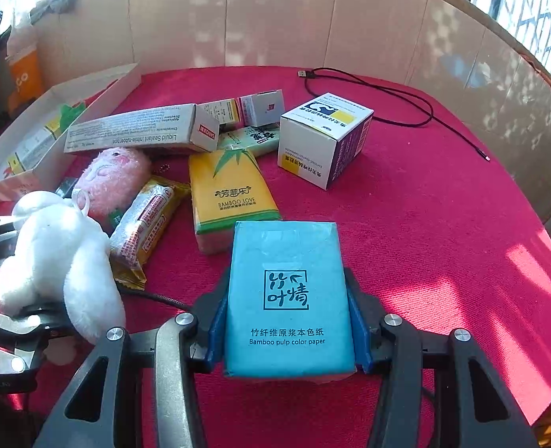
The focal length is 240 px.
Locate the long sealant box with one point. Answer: (132, 130)
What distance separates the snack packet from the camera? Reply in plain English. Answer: The depth is 137 mm.
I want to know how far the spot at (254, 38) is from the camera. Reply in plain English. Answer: It's about 360 mm away.
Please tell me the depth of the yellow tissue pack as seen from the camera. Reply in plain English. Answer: It's roughly 149 mm from the lens.
